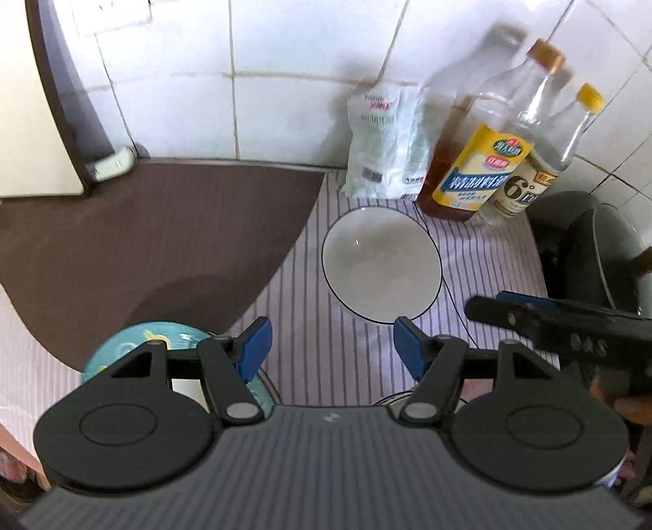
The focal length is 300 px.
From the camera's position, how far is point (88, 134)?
28.6cm

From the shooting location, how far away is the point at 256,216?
0.330 meters

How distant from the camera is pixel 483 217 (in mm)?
381

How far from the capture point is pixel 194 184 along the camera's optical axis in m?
0.336

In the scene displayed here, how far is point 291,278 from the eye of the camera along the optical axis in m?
0.306

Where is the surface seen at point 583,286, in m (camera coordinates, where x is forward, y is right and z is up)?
(0.298, 0.339, -0.043)

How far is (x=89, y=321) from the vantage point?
0.810 feet

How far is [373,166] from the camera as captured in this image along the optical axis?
0.309m

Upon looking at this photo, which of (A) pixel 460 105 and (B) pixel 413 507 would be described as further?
(A) pixel 460 105

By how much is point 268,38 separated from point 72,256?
32.9 cm

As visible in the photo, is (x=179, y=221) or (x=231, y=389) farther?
(x=179, y=221)

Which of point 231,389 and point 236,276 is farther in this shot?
point 236,276

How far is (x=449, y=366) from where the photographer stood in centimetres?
7.9

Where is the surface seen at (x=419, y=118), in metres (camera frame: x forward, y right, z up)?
(0.288, 0.095, 0.143)

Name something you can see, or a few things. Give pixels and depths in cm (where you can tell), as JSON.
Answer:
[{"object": "striped cloth", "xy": [489, 261], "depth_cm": 35.6}, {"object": "white bowl", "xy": [381, 265], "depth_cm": 30.0}, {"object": "yellow-label oil bottle", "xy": [473, 163], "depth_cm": 27.2}, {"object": "white bag", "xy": [385, 151], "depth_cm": 29.9}, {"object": "clear vinegar bottle", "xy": [530, 175]}, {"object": "teal patterned plate", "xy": [131, 343]}]

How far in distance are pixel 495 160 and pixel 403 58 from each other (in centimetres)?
13.4

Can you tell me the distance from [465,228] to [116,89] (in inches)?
18.26

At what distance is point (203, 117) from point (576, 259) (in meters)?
0.517
